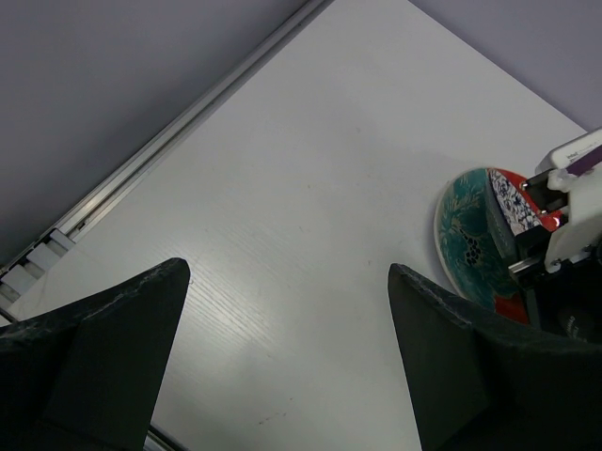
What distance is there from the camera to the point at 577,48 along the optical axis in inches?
20.97

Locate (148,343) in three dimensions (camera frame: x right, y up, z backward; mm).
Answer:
(-46, -35, -111)

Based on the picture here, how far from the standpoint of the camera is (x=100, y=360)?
0.08 metres

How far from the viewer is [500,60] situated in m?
0.60

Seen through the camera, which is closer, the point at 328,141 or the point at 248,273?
the point at 248,273

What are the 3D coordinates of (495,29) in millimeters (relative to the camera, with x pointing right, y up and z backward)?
(307, 315, -577)

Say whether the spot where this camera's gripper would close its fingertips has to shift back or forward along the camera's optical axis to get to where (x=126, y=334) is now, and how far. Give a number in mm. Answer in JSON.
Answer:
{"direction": "back", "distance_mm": 52}

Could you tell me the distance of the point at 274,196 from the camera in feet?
1.44

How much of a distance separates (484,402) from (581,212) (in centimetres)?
17.4

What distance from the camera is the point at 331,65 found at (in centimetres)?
52.5

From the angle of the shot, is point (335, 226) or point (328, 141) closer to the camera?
point (335, 226)

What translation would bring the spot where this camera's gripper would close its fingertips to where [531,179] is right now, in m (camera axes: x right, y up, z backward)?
(0.144, 0.046, -0.070)

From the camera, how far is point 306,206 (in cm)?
44.4

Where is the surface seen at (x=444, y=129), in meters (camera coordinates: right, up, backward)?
(0.208, 0.145, -0.532)

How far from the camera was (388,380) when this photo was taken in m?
0.40

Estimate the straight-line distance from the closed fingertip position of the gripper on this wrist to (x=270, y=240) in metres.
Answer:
0.27

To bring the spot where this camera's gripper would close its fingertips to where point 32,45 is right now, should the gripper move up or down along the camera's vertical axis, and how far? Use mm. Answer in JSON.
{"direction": "up", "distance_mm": 151}

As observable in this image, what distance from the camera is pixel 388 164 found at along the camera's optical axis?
0.49 m

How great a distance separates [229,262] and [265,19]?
357 mm

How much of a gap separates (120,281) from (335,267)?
22.9 cm

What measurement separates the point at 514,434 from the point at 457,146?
519 mm

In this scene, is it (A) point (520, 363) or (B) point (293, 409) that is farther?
(B) point (293, 409)

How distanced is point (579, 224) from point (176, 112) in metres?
0.44

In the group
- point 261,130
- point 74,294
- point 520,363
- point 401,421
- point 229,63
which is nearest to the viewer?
point 520,363

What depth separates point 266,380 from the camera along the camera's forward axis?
1.219 ft

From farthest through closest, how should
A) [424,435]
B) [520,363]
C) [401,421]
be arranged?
1. [401,421]
2. [424,435]
3. [520,363]

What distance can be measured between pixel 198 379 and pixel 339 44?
482 millimetres
